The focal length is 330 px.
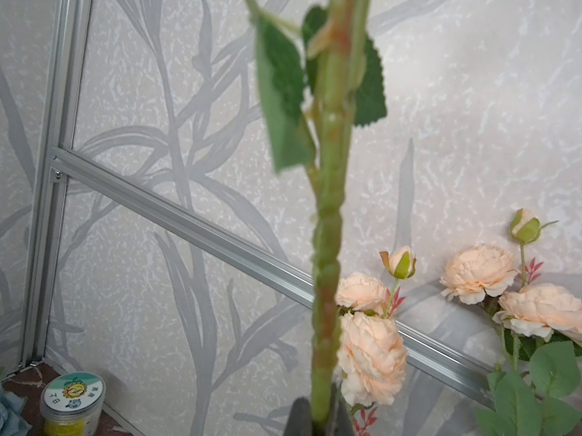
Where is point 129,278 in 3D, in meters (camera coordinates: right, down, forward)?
(-0.281, 0.100, 0.600)

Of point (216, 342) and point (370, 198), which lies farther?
point (216, 342)

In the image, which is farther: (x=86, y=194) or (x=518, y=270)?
(x=86, y=194)

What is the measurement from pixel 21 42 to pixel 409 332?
68.2 cm

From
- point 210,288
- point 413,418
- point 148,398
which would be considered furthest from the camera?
point 148,398

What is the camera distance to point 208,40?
0.486 metres

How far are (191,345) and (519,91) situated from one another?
567mm

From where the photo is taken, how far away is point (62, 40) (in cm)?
55.8

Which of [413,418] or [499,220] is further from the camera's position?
[413,418]

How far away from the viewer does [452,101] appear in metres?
0.359

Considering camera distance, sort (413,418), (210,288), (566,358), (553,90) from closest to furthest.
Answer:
(566,358), (553,90), (413,418), (210,288)

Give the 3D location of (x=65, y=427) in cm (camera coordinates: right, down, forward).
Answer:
(-33.7, 29.6, 51.3)

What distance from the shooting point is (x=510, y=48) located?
331mm

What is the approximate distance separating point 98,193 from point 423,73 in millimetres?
557

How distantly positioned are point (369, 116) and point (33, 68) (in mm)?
651

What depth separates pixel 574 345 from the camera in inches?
10.51

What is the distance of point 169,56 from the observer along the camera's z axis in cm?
51.7

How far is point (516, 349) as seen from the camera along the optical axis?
298 mm

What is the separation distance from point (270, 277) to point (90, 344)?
447 millimetres

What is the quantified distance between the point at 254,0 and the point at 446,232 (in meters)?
0.378

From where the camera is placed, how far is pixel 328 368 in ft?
0.257

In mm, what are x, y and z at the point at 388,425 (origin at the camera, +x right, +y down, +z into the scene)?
(134, 264, 430)

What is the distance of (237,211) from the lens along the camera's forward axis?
1.628 ft
